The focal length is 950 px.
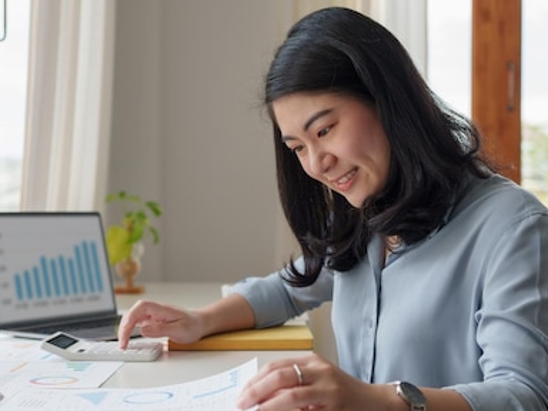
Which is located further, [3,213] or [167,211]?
[167,211]

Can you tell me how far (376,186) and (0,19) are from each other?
1415 mm

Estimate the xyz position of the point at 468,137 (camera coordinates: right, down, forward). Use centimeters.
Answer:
(29, -10, 145)

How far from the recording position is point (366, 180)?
56.5 inches

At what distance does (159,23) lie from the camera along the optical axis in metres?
3.13

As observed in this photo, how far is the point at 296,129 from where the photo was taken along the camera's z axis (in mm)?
1412

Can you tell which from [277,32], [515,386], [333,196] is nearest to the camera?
[515,386]

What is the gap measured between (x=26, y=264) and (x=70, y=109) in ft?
2.81

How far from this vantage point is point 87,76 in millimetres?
2766

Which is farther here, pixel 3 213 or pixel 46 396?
pixel 3 213

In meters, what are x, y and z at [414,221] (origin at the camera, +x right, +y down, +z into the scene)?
(0.20, 0.02, 1.38)

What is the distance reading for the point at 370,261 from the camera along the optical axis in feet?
5.00

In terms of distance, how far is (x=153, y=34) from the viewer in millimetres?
3109

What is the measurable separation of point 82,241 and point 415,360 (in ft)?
3.09

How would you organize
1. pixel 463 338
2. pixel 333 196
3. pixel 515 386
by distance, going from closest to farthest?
pixel 515 386
pixel 463 338
pixel 333 196

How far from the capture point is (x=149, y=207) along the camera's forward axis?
288 cm

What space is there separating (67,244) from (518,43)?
1.88 m

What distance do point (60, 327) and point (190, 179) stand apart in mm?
1355

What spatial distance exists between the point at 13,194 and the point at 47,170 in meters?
0.14

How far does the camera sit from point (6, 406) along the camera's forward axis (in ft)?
3.85

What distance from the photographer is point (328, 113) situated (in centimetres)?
138

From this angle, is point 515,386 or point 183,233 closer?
point 515,386

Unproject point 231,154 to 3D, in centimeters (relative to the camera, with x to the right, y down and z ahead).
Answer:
(-14, -17, 314)
